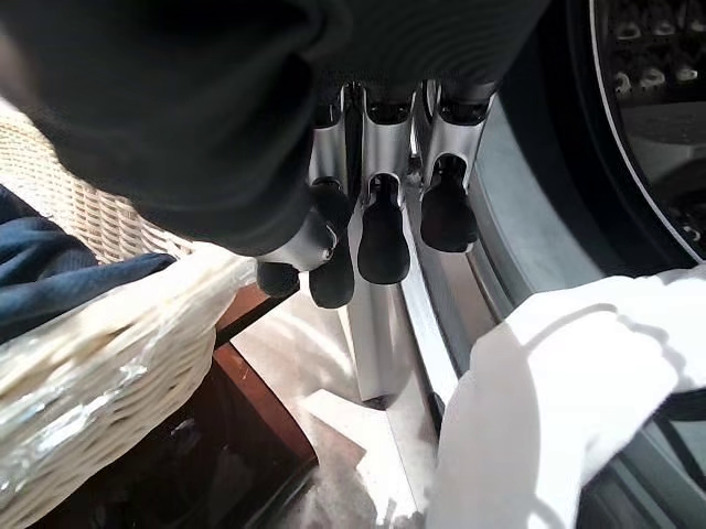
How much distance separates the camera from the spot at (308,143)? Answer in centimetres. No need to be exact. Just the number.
7
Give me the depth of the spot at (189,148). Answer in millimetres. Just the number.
51
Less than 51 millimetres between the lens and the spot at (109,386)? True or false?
False.
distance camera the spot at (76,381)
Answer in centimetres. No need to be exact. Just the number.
12
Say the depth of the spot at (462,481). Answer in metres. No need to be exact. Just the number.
0.12
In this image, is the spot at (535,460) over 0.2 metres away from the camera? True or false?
False.
